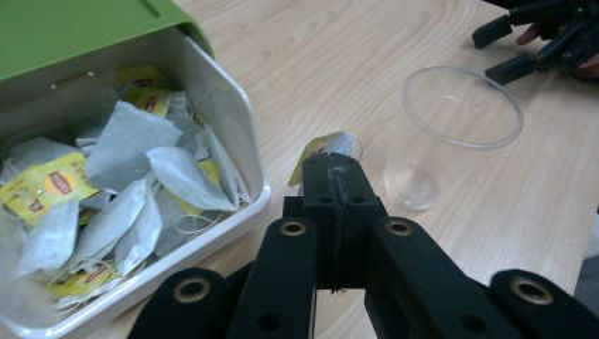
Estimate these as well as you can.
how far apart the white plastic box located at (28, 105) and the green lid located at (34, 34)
about 6.9 centimetres

